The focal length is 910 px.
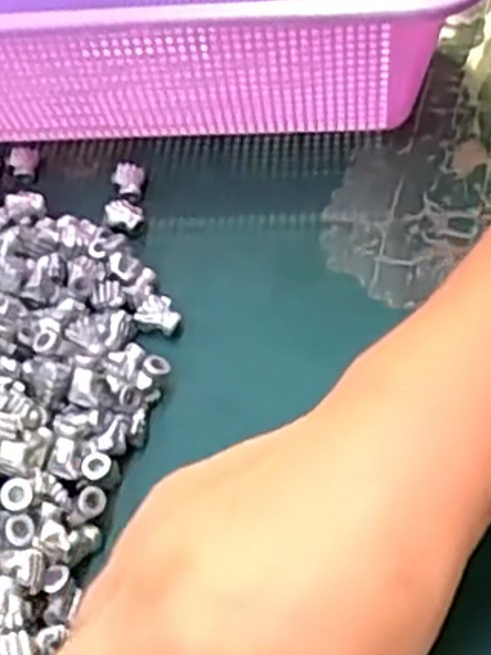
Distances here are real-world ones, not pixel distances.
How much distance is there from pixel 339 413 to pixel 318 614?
2.15 inches

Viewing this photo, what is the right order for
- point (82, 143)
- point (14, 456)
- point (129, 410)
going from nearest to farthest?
point (14, 456)
point (129, 410)
point (82, 143)

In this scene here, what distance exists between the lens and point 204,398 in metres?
0.337

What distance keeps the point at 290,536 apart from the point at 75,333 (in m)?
0.149

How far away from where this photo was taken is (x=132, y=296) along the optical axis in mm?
354

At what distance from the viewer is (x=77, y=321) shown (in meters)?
0.335

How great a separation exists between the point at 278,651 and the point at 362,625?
2.1cm

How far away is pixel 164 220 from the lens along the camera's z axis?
389 millimetres

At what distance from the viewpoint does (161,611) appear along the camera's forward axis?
0.688 feet

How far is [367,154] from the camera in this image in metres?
0.401

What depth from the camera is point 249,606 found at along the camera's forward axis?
0.203 meters

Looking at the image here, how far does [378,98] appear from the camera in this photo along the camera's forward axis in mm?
359

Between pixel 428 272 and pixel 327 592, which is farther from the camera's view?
pixel 428 272

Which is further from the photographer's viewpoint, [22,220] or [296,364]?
[22,220]

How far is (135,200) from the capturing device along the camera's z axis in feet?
1.293

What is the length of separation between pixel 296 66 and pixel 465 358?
0.154 metres

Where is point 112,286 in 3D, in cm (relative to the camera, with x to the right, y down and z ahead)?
(-5.2, -1.6, 35.1)

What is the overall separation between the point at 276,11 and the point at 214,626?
21.2cm

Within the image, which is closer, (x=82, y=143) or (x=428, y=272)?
(x=428, y=272)

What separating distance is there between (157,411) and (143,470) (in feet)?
0.075

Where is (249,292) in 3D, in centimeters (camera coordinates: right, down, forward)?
(0.1, -1.4, 36.5)

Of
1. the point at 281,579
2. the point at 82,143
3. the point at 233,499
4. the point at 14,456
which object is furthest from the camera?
the point at 82,143

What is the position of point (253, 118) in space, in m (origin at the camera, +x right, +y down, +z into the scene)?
(0.004, -0.089, 0.381)
